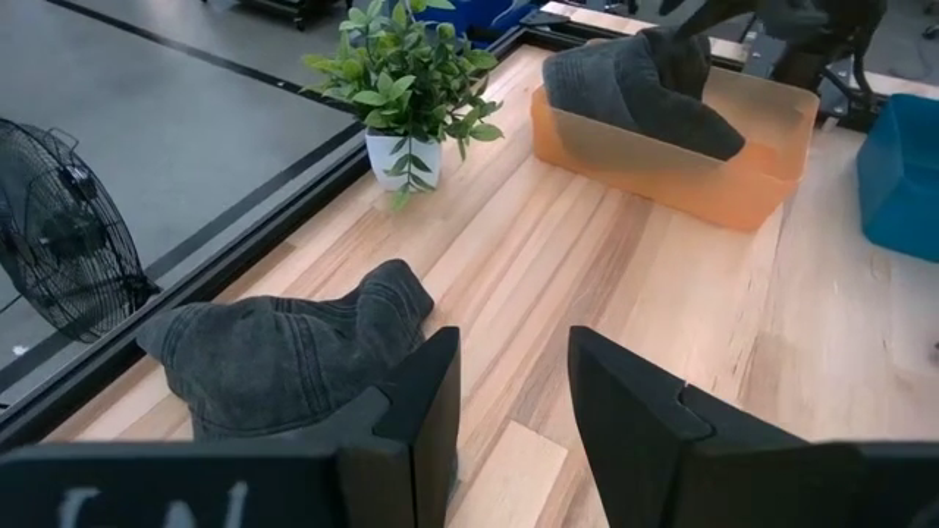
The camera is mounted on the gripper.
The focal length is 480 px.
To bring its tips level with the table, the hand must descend 20.9 centimetres.
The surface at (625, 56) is 11.7 centimetres above the table.
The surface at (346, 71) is 12.5 centimetres above the table.
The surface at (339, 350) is 5.5 centimetres above the table.
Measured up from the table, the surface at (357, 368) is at 5.0 centimetres.
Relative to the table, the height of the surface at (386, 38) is 14.0 centimetres.
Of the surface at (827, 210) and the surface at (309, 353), the surface at (309, 353) is higher.
